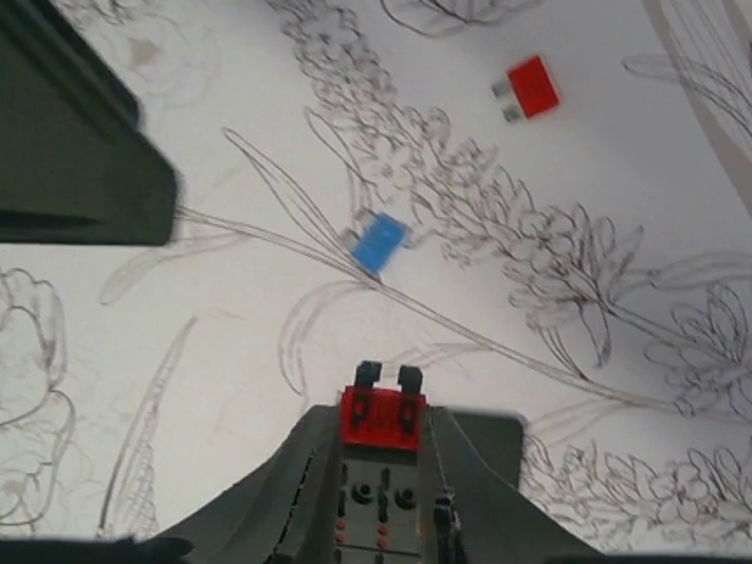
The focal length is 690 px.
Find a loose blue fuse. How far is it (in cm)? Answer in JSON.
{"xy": [377, 240], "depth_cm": 25.0}
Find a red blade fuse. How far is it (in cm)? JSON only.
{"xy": [384, 419], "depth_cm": 14.8}
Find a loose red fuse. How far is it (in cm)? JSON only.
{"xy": [530, 86], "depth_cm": 23.9}
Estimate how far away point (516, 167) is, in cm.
24.4
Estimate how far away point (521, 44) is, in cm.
24.1
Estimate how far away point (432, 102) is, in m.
0.25
